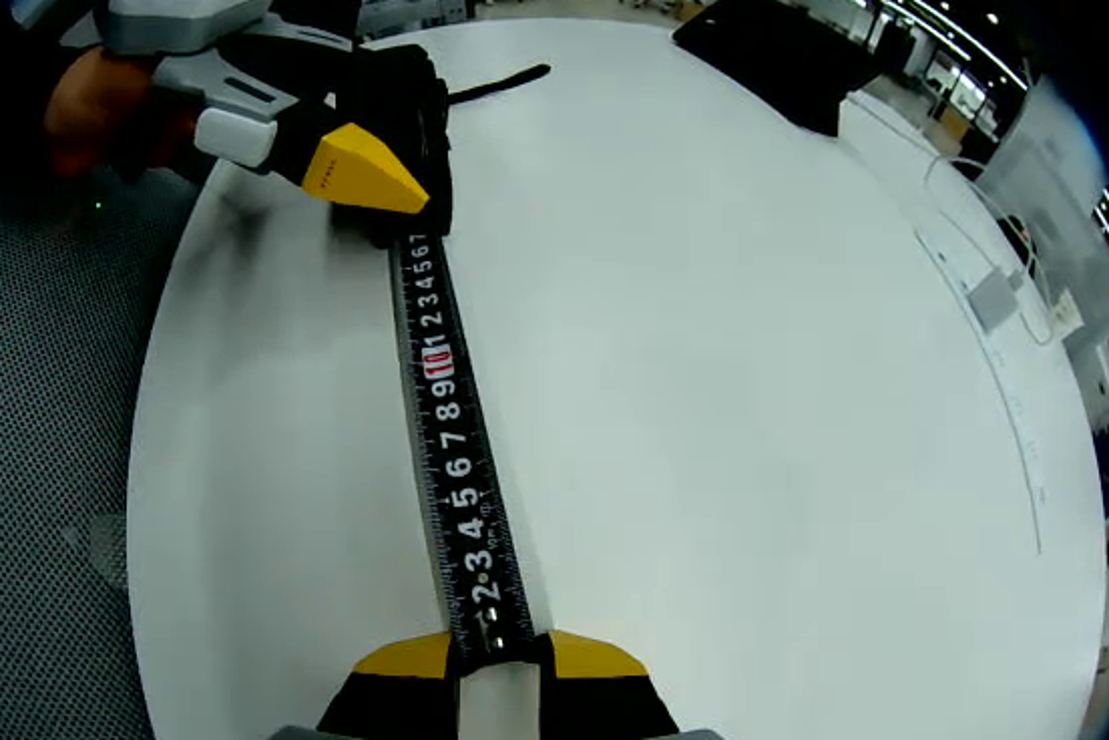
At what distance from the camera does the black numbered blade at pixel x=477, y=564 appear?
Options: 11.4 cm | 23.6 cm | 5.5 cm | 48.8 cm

11.4 cm

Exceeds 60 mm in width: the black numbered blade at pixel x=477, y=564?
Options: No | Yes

No

